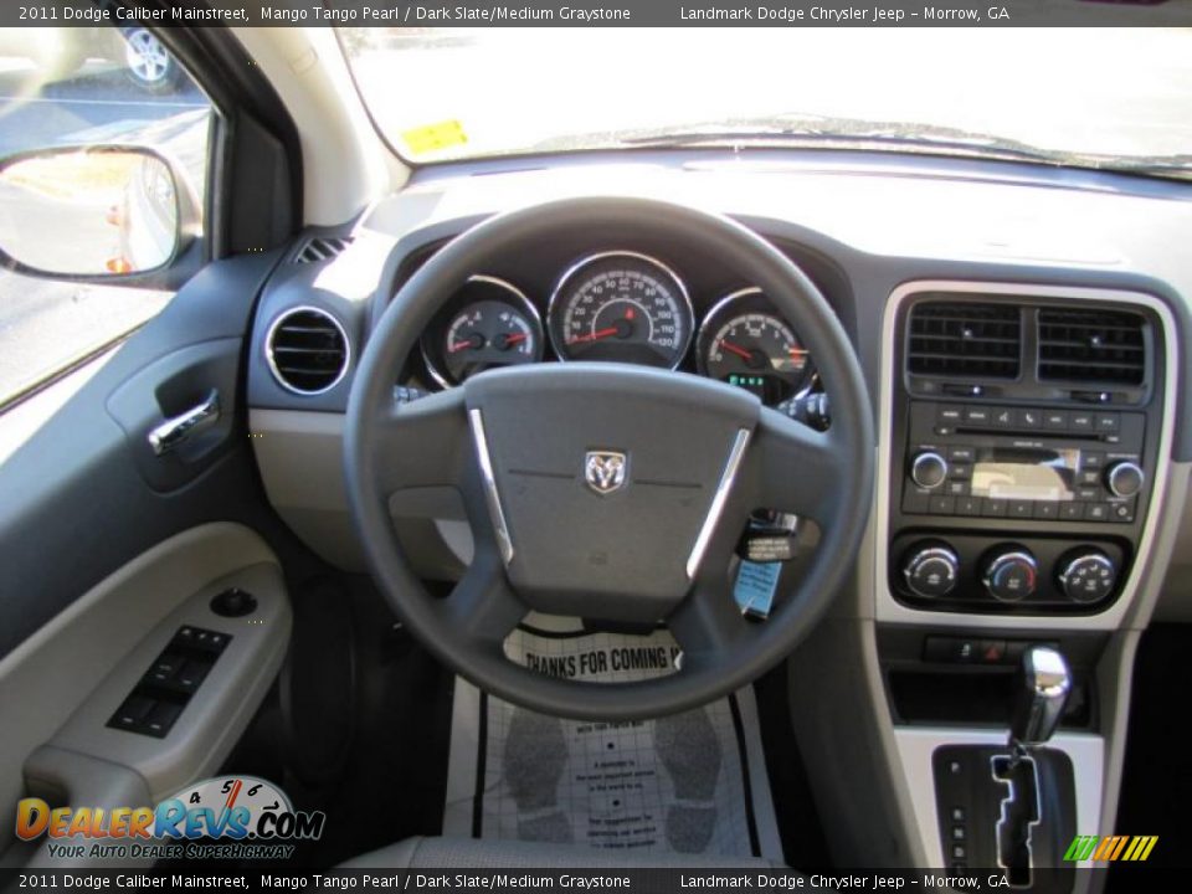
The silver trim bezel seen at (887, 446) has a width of 26.3cm.
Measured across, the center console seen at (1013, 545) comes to 24.0cm.
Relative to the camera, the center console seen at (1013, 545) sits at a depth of 117.8cm.
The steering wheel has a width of 40.2cm.
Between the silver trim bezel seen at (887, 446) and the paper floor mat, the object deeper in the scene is the paper floor mat.
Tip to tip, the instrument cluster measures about 33.9cm.
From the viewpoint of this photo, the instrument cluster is 120.2cm away.
